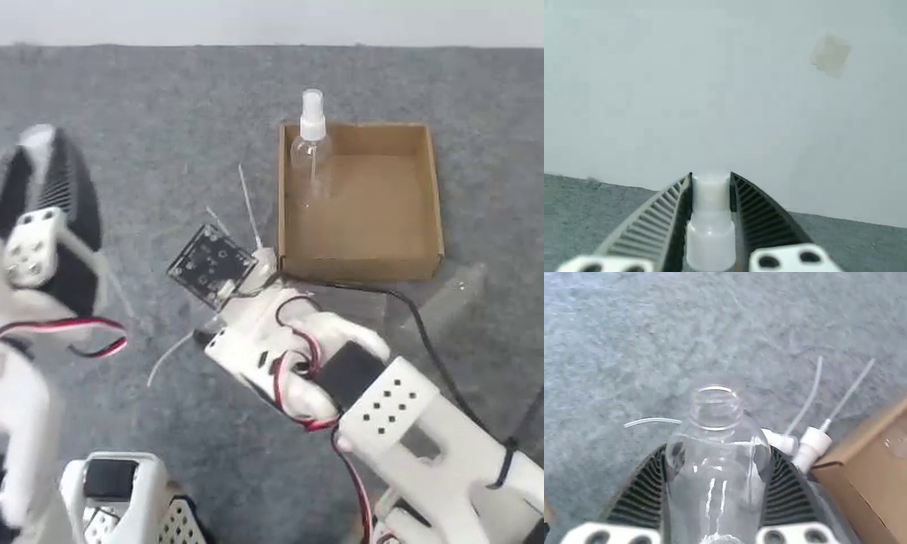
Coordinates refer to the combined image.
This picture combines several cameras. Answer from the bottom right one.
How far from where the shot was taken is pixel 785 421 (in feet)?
0.786

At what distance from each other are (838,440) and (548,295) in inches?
12.56

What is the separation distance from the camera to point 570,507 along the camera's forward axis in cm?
20.0

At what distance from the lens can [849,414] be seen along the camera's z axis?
0.251 m

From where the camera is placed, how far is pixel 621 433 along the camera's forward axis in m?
0.221

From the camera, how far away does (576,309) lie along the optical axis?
0.253m

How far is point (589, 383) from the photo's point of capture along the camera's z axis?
231 mm

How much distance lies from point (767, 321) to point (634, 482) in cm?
22.5

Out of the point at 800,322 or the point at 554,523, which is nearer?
the point at 554,523

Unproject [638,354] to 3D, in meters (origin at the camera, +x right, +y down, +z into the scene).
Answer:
(-0.087, -0.052, 0.244)

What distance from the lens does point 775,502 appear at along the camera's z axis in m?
0.093

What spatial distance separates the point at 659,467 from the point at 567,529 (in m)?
0.143

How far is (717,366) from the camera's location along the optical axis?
0.249m

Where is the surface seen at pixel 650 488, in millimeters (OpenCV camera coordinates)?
(-30, 30, 97)

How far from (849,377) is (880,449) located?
0.079 meters
